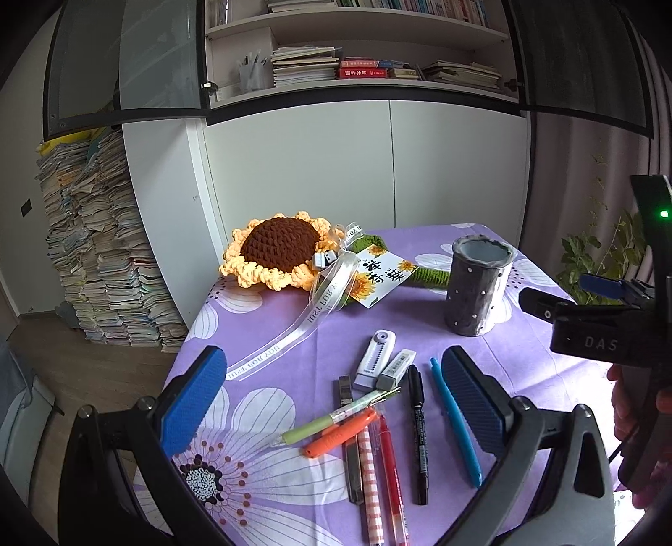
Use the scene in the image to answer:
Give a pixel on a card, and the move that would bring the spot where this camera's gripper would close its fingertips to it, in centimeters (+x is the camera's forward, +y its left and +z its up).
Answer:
[380, 279], offset (21.0, -5.8, 2.7)

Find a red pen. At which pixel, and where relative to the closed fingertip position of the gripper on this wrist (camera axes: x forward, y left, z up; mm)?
[393, 471], offset (19, -42, -114)

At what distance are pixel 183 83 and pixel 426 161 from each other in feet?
2.332

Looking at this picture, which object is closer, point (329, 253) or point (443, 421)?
point (443, 421)

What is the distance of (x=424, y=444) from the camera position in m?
0.165

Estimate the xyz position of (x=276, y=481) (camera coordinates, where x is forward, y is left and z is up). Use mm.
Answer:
(152, 49, -165)

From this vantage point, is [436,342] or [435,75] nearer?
[436,342]

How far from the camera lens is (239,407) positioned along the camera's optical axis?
214 millimetres

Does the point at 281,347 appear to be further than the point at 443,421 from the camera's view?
Yes

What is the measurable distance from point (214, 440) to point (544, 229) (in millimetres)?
1087

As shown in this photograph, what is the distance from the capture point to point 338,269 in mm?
319

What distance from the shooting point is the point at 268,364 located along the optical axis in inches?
10.46

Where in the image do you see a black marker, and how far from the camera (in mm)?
(419, 433), 174 mm

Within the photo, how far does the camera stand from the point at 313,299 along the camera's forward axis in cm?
31.2

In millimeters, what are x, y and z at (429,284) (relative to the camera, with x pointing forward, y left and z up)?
(355, -132, -14)

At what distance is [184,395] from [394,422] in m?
0.182

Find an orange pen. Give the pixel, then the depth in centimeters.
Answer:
(340,433), 17.7 centimeters

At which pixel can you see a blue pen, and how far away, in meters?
(456,420), 0.179 meters

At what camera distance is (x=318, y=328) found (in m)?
0.308

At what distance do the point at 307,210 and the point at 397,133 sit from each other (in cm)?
34.0

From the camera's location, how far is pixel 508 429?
5.6cm

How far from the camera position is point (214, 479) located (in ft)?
0.481

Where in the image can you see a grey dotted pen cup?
[479, 290]
